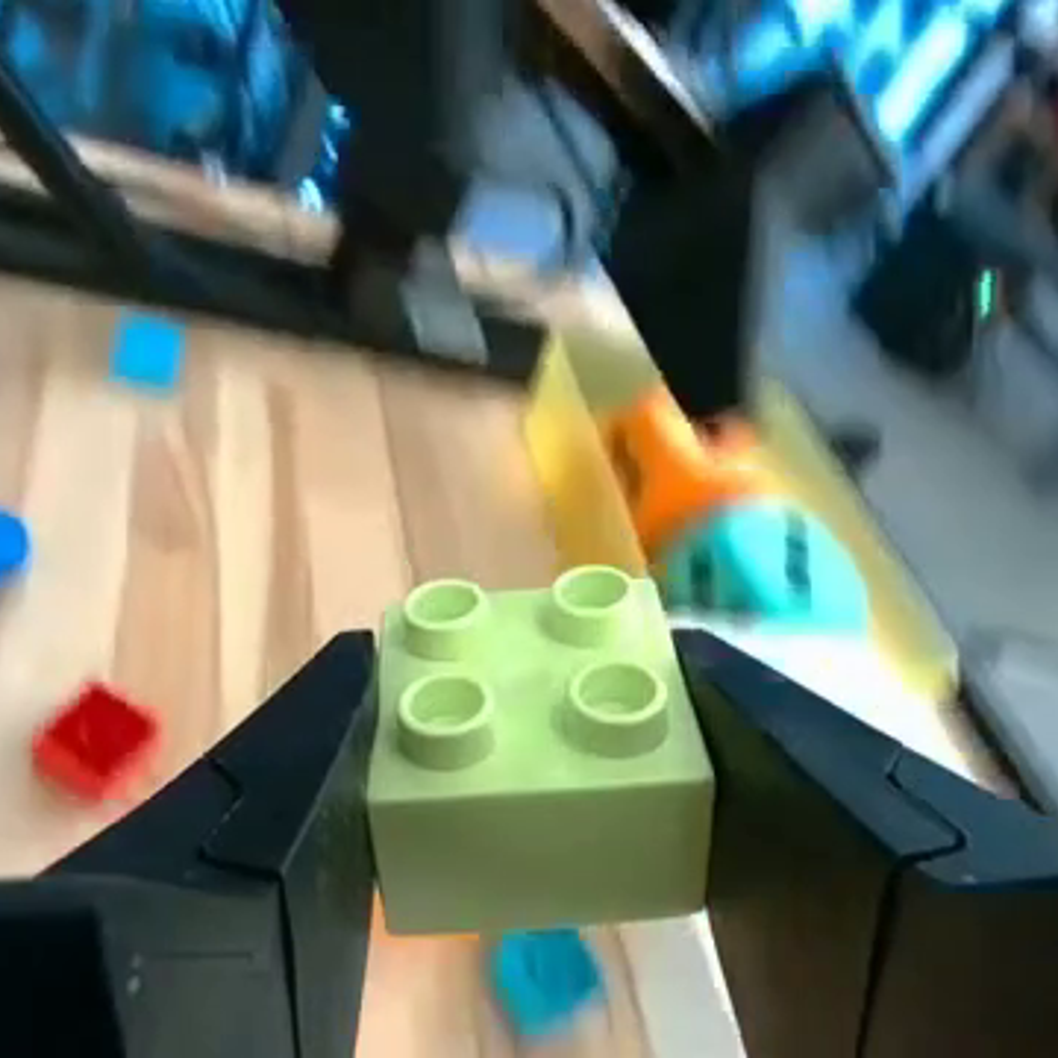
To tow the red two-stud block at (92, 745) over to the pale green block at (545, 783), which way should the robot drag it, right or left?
Right

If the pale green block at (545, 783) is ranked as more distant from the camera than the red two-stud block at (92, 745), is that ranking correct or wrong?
Wrong

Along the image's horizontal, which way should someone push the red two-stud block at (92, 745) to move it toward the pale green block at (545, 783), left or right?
Right

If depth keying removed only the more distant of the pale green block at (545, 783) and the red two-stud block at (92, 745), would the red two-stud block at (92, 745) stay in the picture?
No

